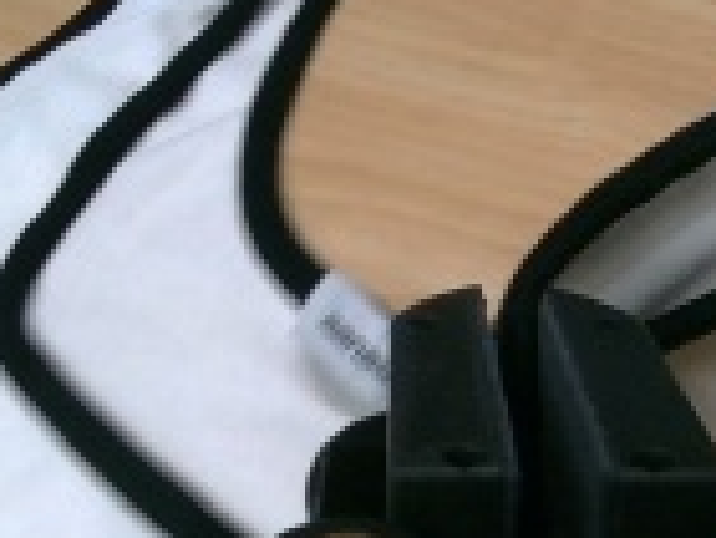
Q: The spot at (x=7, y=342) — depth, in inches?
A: Somewhere near 9.0in.
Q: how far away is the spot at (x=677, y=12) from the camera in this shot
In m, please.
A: Looks like 0.252m.
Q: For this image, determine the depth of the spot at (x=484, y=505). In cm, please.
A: That's 7.3cm.
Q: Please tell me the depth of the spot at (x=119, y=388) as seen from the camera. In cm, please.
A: Approximately 21.2cm.
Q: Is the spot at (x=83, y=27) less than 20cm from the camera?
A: No
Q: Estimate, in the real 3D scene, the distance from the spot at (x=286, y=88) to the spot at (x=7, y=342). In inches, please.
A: Around 3.4in, point to point.
